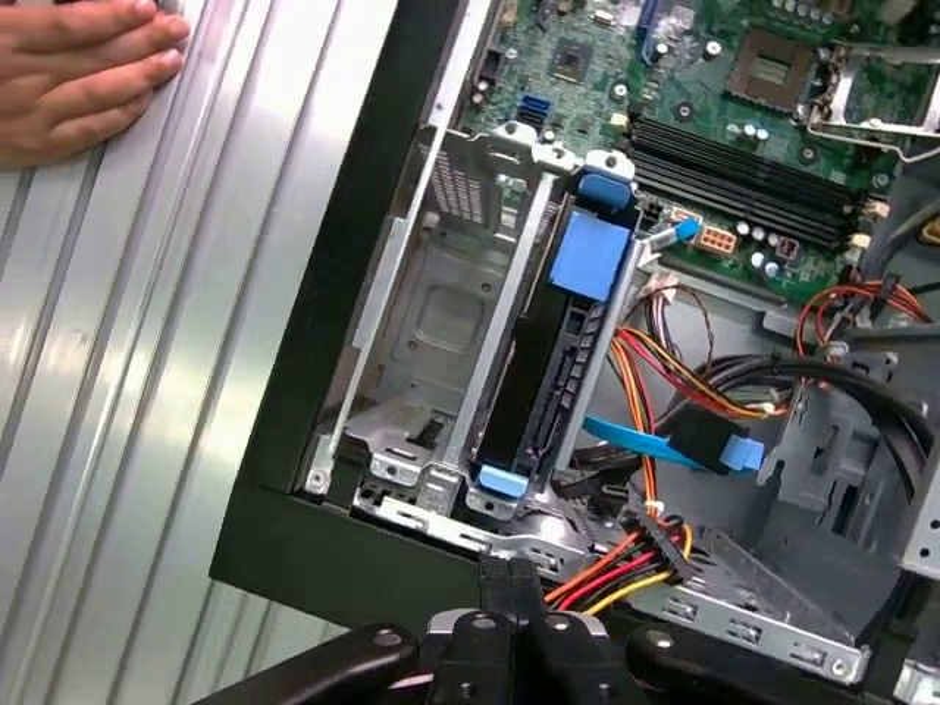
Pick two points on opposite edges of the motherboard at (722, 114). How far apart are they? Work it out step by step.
Actual size ≈ 24.2 cm
Edges: (492, 42), (894, 169)
Size in pixels = √((894 − 492)² + (169 − 42)²) = 422 px
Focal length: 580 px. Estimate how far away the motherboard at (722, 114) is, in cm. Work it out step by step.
Depth = focal length × actual size / size in pixels = 580 × 24.2 / 422 = 33.3 cm
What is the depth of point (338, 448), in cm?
19.1
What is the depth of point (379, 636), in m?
0.104
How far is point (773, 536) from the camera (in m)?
0.328
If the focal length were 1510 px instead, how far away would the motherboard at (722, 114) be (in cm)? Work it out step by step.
Depth = focal length × actual size / size in pixels = 1510 × 24.2 / 422 = 86.6 cm
